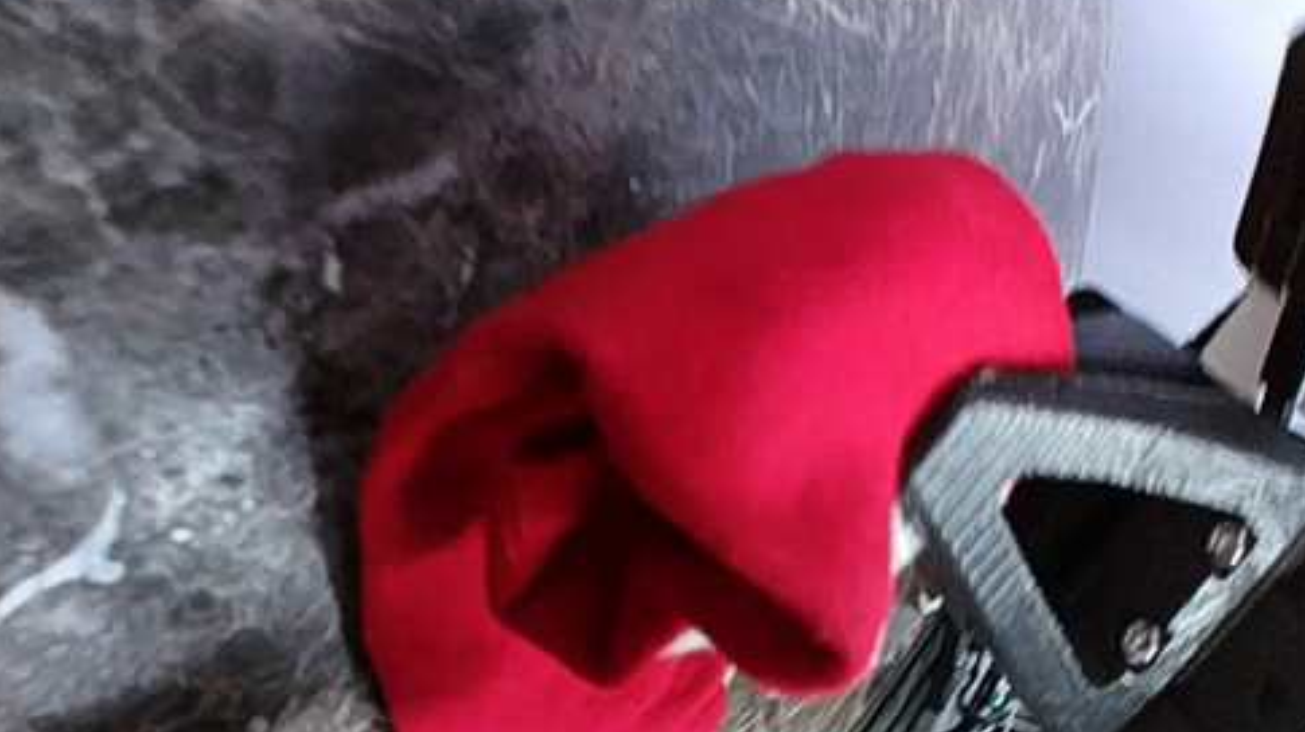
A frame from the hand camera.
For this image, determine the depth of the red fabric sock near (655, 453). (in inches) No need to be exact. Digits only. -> 3
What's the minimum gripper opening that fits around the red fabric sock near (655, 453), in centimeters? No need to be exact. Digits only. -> 5
